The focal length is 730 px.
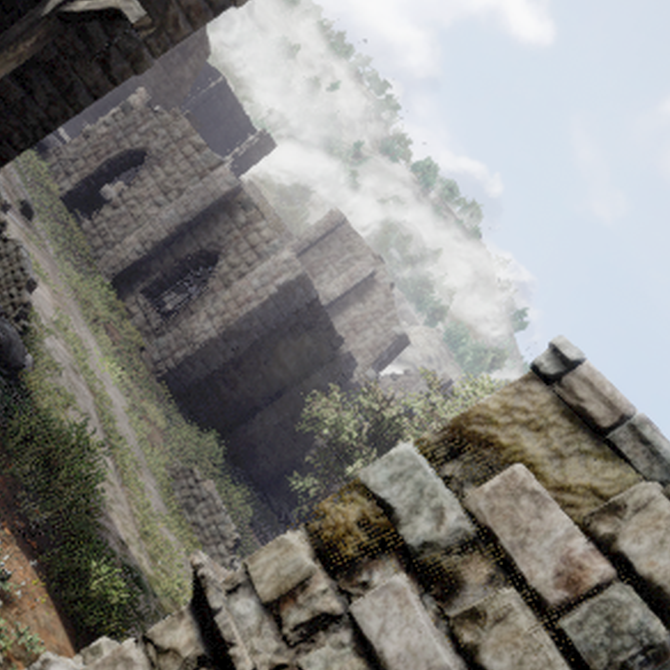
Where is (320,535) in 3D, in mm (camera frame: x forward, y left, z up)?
(6378, 136, -1815)

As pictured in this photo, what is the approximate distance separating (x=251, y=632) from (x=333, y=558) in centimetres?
97

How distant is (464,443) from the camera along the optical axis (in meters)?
6.37

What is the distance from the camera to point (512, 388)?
21.5ft

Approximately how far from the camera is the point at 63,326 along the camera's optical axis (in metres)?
16.3

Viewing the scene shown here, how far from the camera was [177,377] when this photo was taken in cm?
2363

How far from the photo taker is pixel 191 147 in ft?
94.5

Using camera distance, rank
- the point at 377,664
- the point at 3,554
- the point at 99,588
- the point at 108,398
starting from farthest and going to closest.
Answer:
the point at 108,398, the point at 99,588, the point at 3,554, the point at 377,664

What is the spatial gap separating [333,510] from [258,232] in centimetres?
1987

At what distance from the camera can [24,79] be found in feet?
36.3

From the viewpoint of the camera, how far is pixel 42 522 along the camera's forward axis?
353 inches

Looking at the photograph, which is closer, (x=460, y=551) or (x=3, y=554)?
(x=460, y=551)

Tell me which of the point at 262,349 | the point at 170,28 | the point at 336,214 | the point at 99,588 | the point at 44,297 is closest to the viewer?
the point at 99,588

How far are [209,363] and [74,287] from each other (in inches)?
201

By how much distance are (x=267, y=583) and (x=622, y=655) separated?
2895mm

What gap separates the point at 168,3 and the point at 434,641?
9.78 metres

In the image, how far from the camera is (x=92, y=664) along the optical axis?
6.34 metres

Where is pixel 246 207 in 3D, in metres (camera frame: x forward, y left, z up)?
(26.25, 3.11, 4.15)

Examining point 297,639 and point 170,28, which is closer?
point 297,639

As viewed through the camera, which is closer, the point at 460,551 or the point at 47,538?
the point at 460,551

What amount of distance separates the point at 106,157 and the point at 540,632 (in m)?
28.7

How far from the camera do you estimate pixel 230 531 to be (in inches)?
586

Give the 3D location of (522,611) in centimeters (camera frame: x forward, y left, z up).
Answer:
(530, -139, -207)
